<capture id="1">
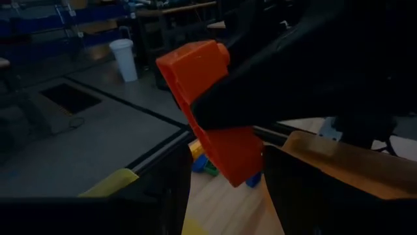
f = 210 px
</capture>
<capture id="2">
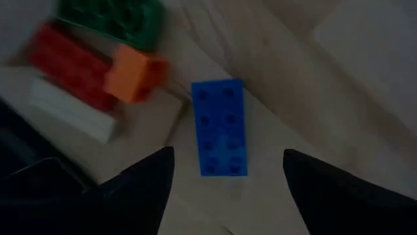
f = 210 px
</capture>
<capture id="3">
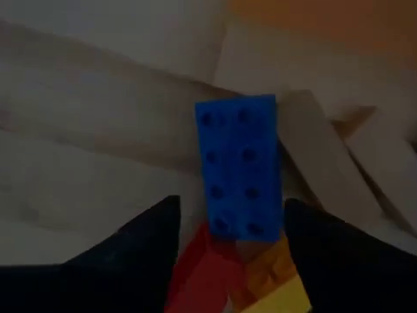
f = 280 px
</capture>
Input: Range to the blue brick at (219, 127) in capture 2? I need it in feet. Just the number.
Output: 0.5
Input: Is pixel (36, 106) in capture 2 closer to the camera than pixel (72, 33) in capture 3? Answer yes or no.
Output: No
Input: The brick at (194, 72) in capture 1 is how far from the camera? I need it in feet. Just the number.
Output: 0.3
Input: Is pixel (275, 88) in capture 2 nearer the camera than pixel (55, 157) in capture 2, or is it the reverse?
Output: pixel (275, 88) in capture 2
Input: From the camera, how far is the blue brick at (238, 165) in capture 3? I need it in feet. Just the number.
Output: 0.4
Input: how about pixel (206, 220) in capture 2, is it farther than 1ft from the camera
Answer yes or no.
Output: No
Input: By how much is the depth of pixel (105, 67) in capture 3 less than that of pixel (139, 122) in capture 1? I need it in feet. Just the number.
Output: 7.5
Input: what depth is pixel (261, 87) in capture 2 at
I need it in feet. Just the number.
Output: 0.5
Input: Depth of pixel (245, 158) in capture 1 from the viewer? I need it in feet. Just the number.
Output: 0.3
